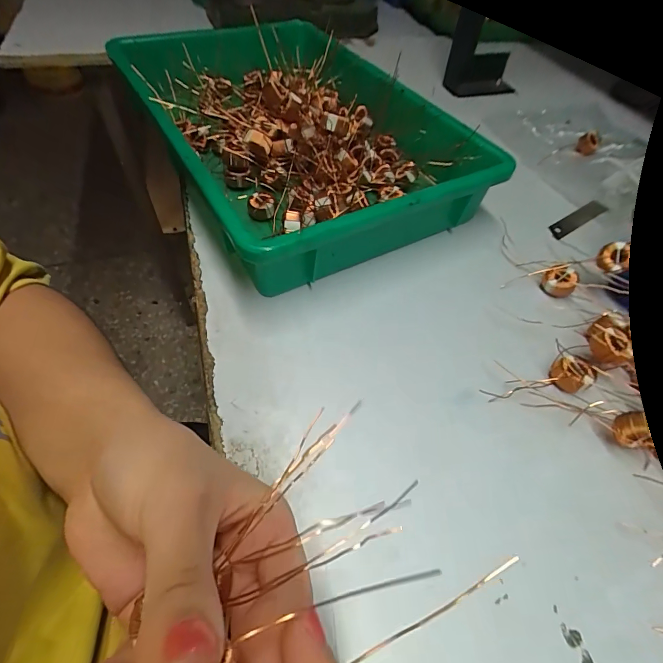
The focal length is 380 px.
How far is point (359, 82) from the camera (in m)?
0.35
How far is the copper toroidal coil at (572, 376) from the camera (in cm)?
25.3
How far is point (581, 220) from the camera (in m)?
0.37
